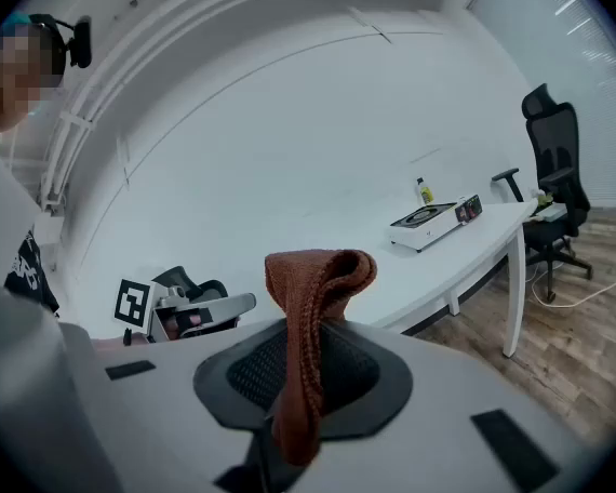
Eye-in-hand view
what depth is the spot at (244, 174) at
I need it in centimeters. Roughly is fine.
88 cm
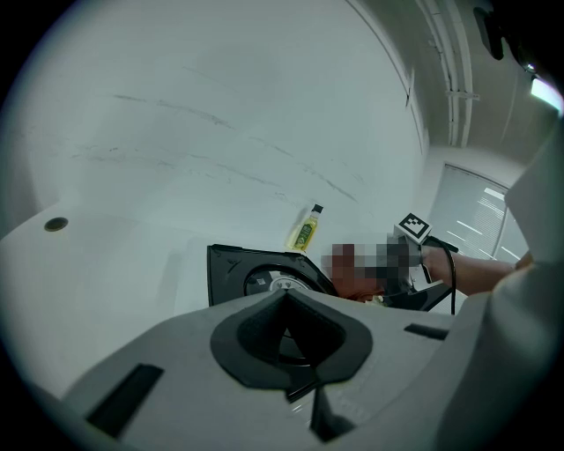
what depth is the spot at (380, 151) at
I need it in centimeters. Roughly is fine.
63 cm
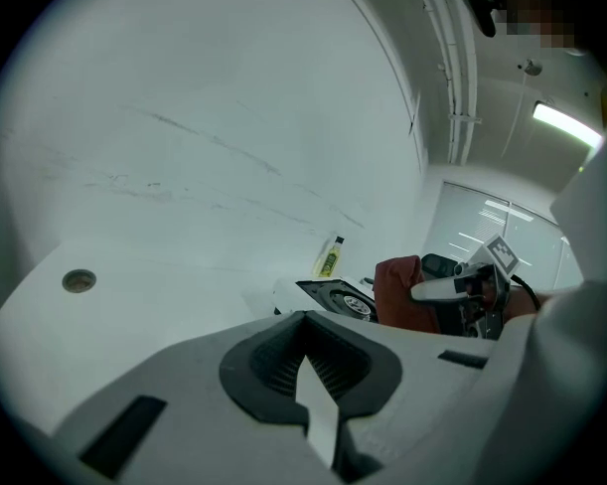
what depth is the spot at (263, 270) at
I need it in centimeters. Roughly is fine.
50 cm
